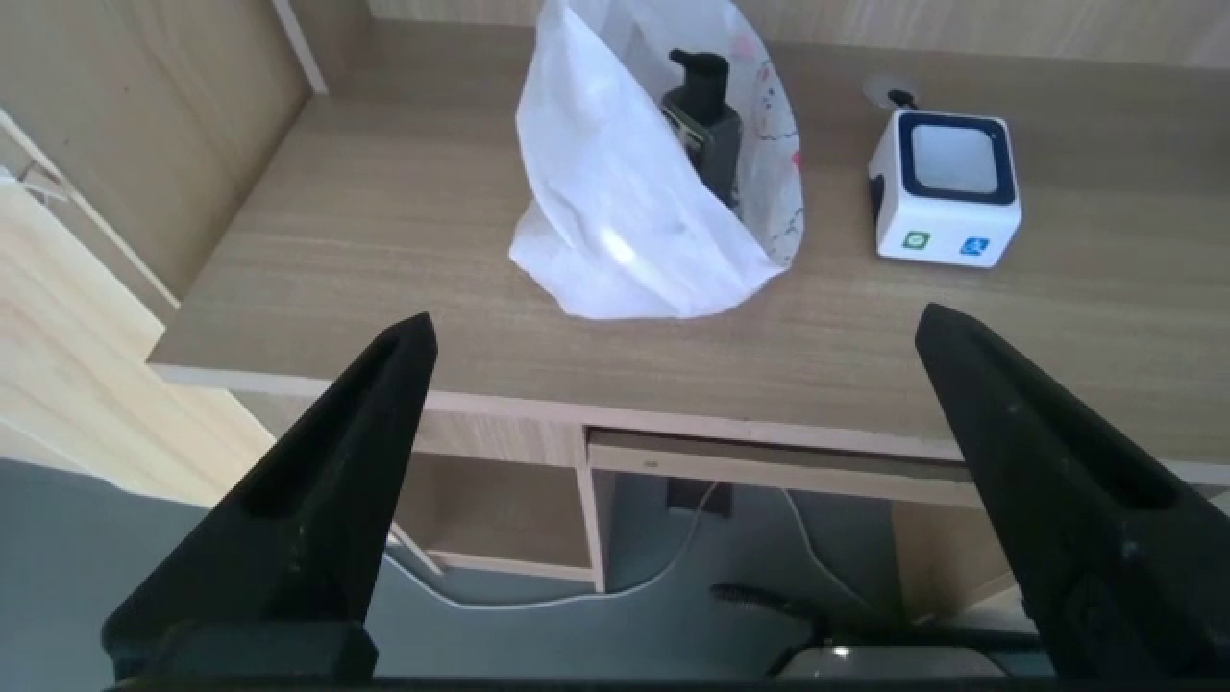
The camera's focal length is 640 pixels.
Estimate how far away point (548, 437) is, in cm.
51.3
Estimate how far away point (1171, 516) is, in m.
0.078
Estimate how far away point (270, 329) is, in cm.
46.8
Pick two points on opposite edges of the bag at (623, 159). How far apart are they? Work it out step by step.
Real size ≈ 21.2 cm
Endpoints: (523, 159), (798, 159)
Apparent size = 798 - 523 = 275 px
